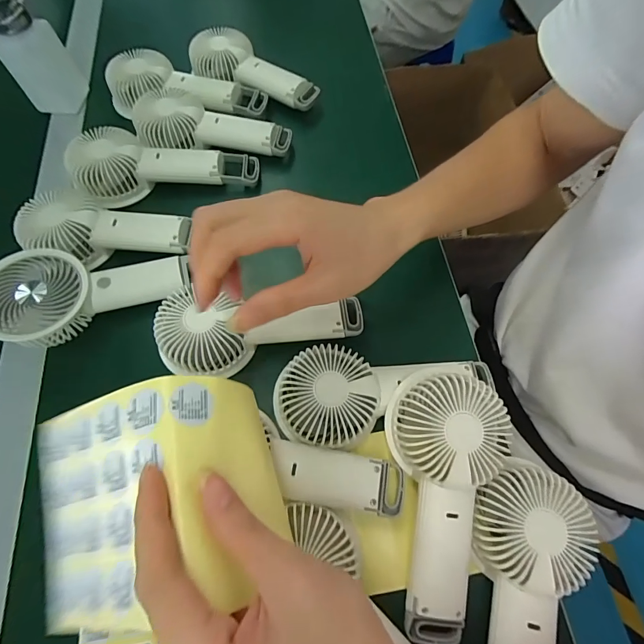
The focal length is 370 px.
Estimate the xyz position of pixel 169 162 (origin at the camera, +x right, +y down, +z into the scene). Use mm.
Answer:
(-166, -174, 400)

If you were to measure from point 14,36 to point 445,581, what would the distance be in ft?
2.124

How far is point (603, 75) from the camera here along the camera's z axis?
0.791ft

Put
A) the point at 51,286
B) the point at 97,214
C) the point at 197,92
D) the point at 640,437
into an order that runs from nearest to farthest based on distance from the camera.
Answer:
the point at 640,437 → the point at 51,286 → the point at 97,214 → the point at 197,92

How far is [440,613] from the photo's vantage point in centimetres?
24.6

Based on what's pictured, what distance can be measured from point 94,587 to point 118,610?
2.3 centimetres

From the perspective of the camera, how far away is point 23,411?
0.415 m

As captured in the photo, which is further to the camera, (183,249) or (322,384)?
(183,249)

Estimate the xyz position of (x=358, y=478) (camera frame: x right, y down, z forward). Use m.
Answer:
(0.028, 0.118, 0.277)

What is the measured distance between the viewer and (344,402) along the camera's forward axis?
28.4 centimetres

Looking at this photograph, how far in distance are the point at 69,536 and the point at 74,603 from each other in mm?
32

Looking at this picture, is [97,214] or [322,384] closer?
[322,384]

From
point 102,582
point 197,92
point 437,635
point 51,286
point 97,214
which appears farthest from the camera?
point 197,92

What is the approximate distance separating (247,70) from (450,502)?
520mm

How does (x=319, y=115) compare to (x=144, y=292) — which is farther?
(x=319, y=115)

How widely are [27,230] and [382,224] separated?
0.335 m

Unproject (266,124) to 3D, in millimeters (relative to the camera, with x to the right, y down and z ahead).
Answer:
(-65, -232, 431)

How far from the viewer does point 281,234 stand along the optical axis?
212mm

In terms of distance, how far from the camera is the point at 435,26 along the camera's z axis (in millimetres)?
842

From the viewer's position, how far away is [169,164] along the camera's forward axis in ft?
1.311

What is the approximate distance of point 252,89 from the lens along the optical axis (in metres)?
0.461

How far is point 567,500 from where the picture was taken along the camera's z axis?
0.257m

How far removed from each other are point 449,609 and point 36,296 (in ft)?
1.329
